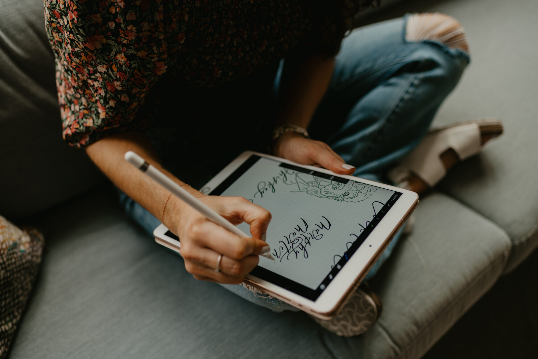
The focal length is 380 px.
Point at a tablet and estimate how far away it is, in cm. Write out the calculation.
Position in the image: (311, 226)
Edges: (201, 190), (384, 248)
Span in pixels = √((384 - 201)² + (248 - 190)²) = 192 px
True span ≈ 20.8 cm
Distance = focal length · true span / span in pixels = 380 · 20.8 / 192 = 41.2 cm
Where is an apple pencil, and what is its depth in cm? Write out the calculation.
Position in the image: (187, 197)
Edges: (126, 153), (273, 258)
Span in pixels = √((273 - 126)² + (258 - 153)²) = 181 px
True span ≈ 15.1 cm
Distance = focal length · true span / span in pixels = 380 · 15.1 / 181 = 31.7 cm
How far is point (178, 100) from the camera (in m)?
0.525
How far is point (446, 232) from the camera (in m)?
0.595
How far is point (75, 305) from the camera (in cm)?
55.3
